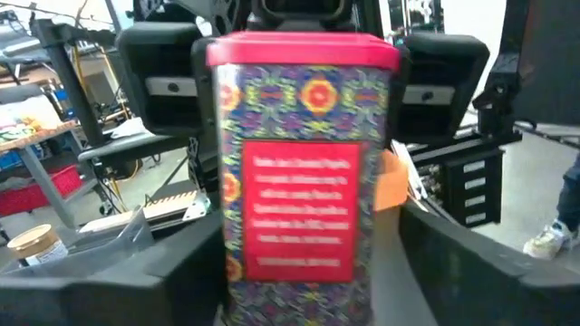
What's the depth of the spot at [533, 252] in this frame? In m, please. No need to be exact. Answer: 1.36
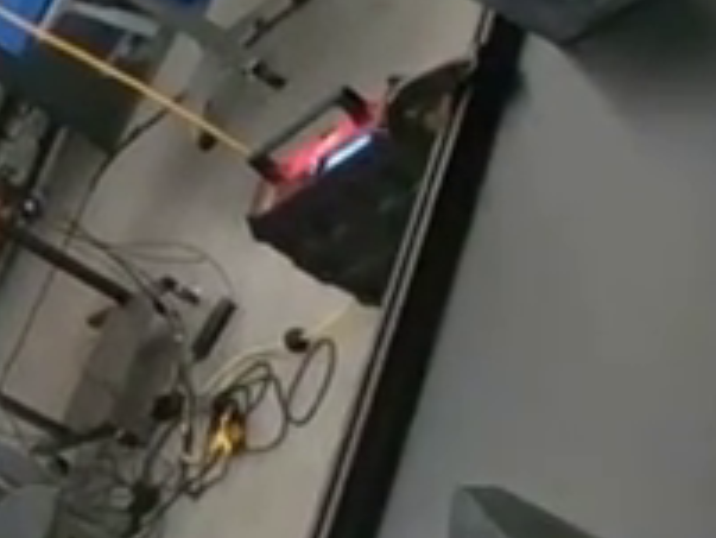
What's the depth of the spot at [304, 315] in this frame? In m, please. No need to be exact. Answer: 2.93
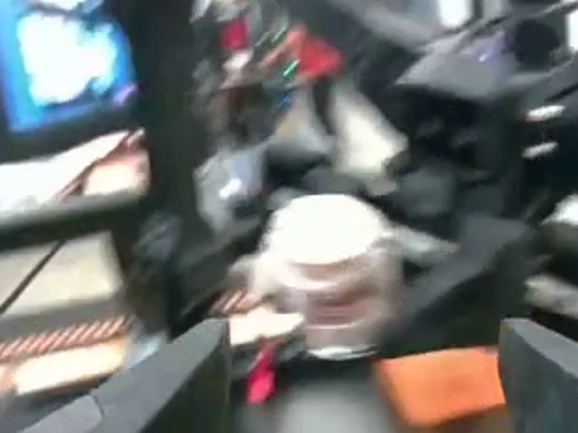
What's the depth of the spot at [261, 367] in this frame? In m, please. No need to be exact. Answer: 0.58
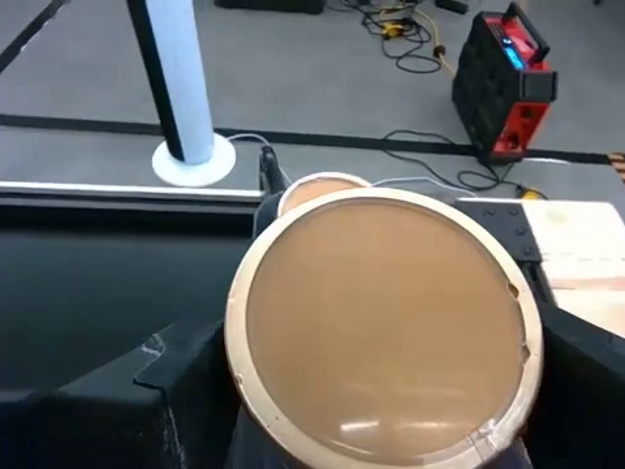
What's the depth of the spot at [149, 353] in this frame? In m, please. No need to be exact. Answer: 0.07
